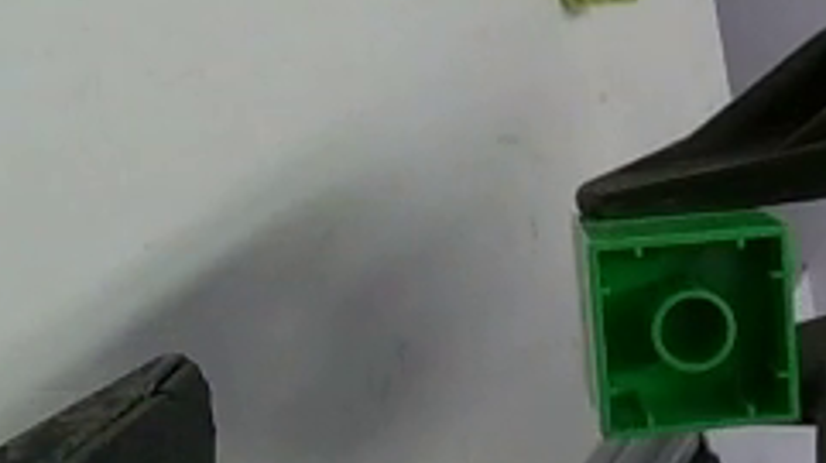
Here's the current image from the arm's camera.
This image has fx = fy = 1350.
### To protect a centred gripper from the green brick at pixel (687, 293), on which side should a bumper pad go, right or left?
right

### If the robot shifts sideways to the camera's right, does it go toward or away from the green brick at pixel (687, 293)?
toward

